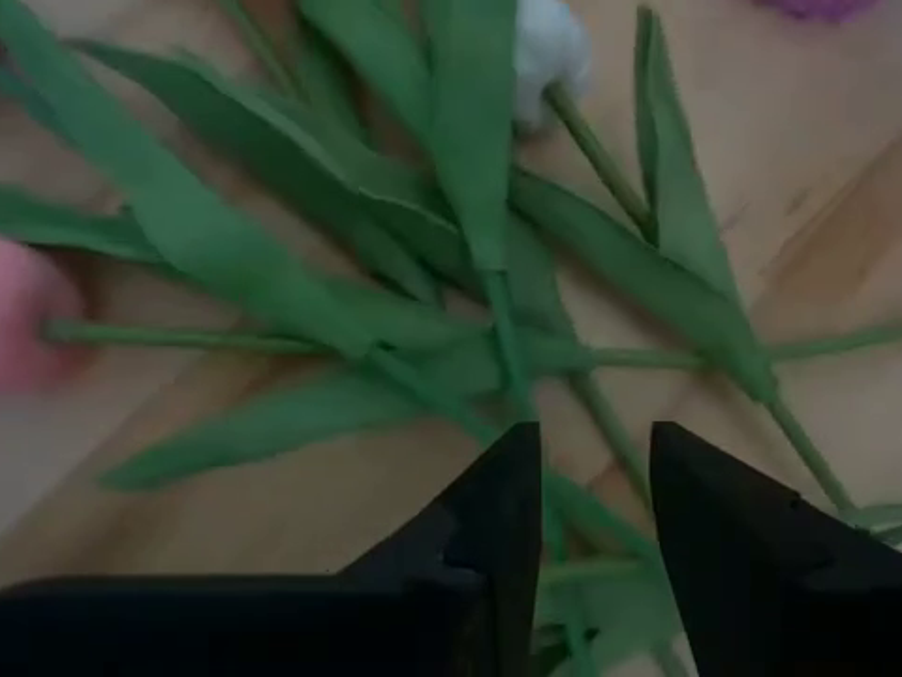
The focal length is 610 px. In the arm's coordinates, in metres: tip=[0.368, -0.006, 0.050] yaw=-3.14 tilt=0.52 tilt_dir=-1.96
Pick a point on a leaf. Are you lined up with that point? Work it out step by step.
Leaf: pixel (686, 243)
Spot straight below the gripper: (540, 441)
Offset right in the image ≈ 0.032 m
Offset up in the image ≈ 0.049 m
Image right, in the arm's axes = (cos(yaw), sin(yaw)) = (cos(-3.14), sin(-3.14)) = (-1.000, -0.002)
Image up, in the arm's axes = (-sin(yaw), cos(yaw)) = (0.002, -1.000)
Move = offset right × image right + offset up × image up = 0.032 × (-1.000, -0.002) + 0.049 × (0.002, -1.000) = (-0.032, -0.049) m
New position = tip + move = (0.368, -0.006) + (-0.032, -0.049) = (0.336, -0.055) m
Length of the move = √((-0.032)² + (-0.049)²) = 0.059 m
Lined up (within 0.02 m)? 0.059 ≥ 0.02, so no
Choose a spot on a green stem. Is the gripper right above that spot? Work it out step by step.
Green stem: pixel (559, 96)
Spot straight below the gripper: (540, 441)
Offset right in the image ≈ 0.000 m
Offset up in the image ≈ 0.085 m
Image right, in the arm's axes = (cos(yaw), sin(yaw)) = (cos(-3.14), sin(-3.14)) = (-1.000, -0.002)
Image up, in the arm's axes = (-sin(yaw), cos(yaw)) = (0.002, -1.000)
Move = offset right × image right + offset up × image up = 0.000 × (-1.000, -0.002) + 0.085 × (0.002, -1.000) = (0.000, -0.085) m
New position = tip + move = (0.368, -0.006) + (0.000, -0.085) = (0.368, -0.091) m
Length of the move = √(0.000² + (-0.085)²) = 0.085 m
Lined up (within 0.02 m)? 0.085 ≥ 0.02, so no
